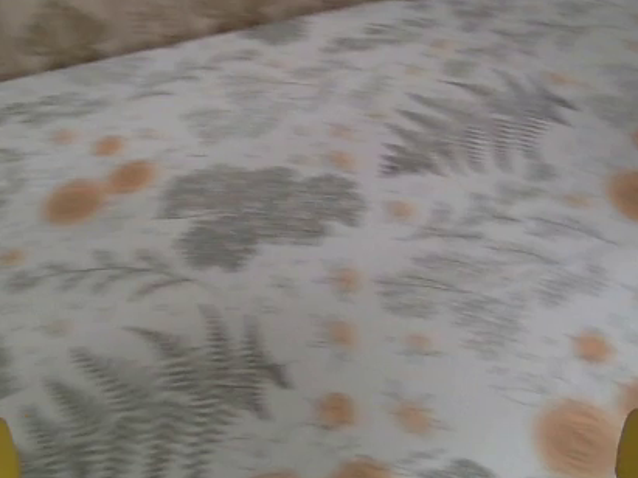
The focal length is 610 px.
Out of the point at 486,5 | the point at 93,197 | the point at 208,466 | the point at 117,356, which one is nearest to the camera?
the point at 208,466

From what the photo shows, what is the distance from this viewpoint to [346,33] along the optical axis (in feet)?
1.652

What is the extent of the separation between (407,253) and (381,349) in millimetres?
66

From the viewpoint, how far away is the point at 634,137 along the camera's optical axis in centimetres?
41.5

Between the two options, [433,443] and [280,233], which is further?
[280,233]

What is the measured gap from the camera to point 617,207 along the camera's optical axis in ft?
1.240

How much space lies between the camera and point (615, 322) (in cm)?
33.0

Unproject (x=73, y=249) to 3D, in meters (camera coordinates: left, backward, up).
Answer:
(0.153, -0.372, -0.006)

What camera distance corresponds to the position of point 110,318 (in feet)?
1.119

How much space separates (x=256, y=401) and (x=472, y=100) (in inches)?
10.69

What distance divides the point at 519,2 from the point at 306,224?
30.4cm

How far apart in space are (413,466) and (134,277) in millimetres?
189

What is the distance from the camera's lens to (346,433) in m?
0.297

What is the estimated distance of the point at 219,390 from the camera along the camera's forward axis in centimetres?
31.3

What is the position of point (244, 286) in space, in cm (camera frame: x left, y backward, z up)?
(4.3, -35.2, -2.7)

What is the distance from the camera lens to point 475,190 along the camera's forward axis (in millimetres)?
391

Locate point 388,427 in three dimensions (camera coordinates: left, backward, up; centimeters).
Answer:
(-3.4, -29.9, -9.2)

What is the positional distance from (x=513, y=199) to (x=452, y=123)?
0.078 meters

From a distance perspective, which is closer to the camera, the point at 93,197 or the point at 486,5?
the point at 93,197

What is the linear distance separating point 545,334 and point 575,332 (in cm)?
1.6

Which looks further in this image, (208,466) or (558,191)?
(558,191)

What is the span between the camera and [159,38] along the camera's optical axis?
1.648 feet

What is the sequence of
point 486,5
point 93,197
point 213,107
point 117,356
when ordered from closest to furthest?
point 117,356 → point 93,197 → point 213,107 → point 486,5
